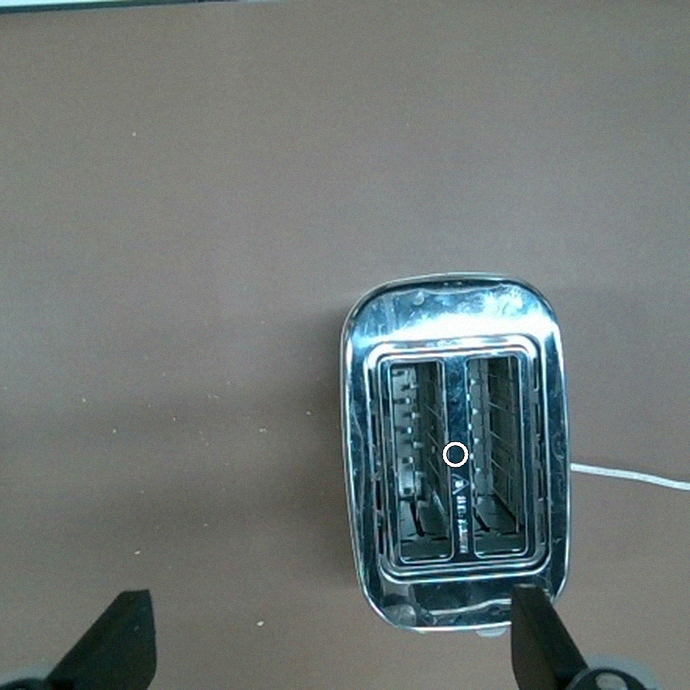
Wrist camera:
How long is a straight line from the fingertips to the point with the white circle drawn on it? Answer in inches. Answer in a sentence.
The straight-line distance between the gripper tips and the point with the white circle drawn on it is 10.2 inches.
